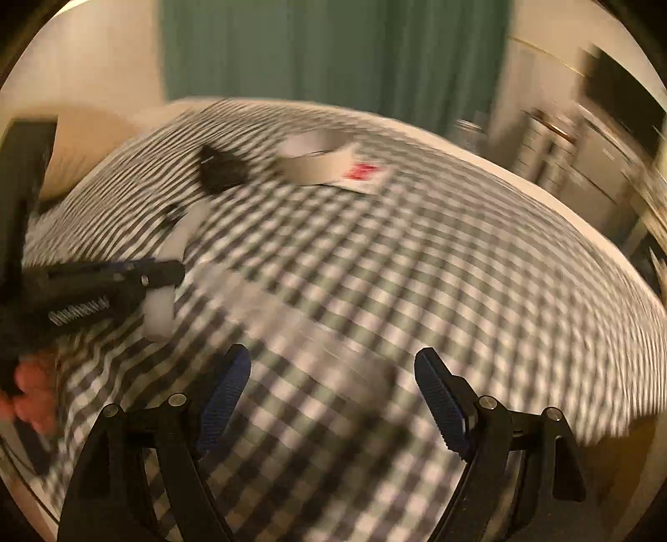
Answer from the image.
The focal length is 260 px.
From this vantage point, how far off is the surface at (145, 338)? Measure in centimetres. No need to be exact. Approx. 15 cm
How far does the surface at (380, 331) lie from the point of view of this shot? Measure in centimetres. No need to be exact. Approx. 16 cm
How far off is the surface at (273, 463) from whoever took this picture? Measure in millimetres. Approx. 108 mm
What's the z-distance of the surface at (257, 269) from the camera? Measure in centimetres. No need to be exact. Approx. 19 cm
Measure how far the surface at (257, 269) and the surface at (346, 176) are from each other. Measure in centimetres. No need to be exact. Approx. 14 cm
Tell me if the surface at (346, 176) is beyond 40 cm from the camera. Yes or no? No
